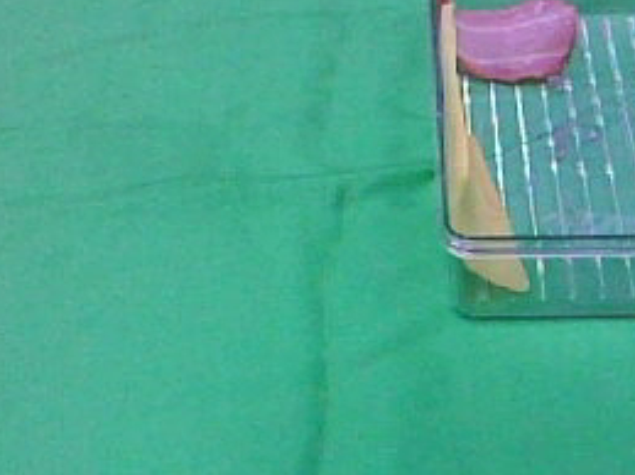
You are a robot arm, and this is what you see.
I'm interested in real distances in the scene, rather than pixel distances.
> need distance the spot at (212, 392) to the spot at (312, 89)
0.159 metres
> what is distance of the spot at (212, 47) to the camera
0.547 metres
> What's the distance from my viewpoint to the spot at (67, 285)?
0.463 metres
> camera distance: the spot at (312, 89) less than the spot at (447, 468)?
no
> depth from camera for the spot at (99, 246)
0.474 metres
> What's the range from the camera to the spot at (462, 397)?
0.420 metres
> Estimate the camera's range to the spot at (212, 392).
0.427 metres
